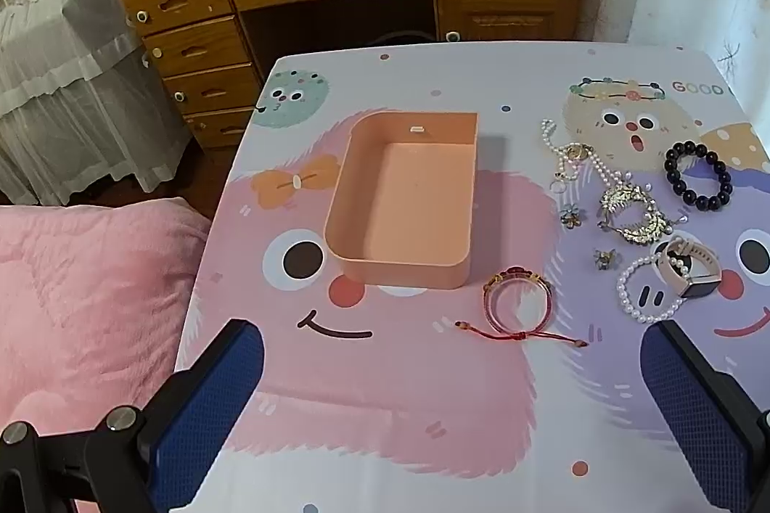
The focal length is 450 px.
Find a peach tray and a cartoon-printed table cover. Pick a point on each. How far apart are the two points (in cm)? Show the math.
Peach tray: at (399, 218), depth ≈ 43.9 cm
Cartoon-printed table cover: at (419, 466), depth ≈ 30.0 cm
Gap in the image plane ≈ 18.9 cm
Depth gap = 43.9 - 30.0 = 13.9 cm
Straight-line distance = √(gap in the image plane² + depth gap²) = √(18.9² + 13.9²) = 23.5 cm
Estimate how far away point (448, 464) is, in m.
0.300
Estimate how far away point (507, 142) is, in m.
0.493
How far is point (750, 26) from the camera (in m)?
0.447
